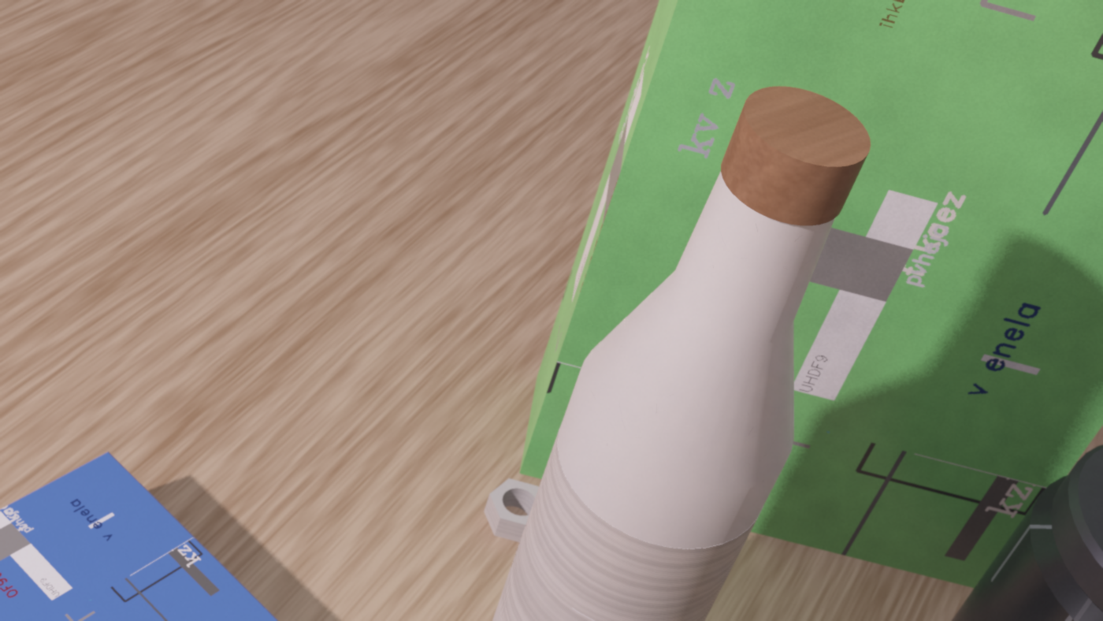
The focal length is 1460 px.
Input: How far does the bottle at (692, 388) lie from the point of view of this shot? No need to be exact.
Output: 0.36 m
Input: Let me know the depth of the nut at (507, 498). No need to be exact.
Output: 0.53 m
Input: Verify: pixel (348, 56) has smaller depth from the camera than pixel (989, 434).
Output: no
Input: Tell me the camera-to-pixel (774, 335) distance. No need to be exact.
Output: 0.35 m
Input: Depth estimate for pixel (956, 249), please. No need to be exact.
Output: 0.45 m
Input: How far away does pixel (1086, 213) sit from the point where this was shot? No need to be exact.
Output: 0.44 m
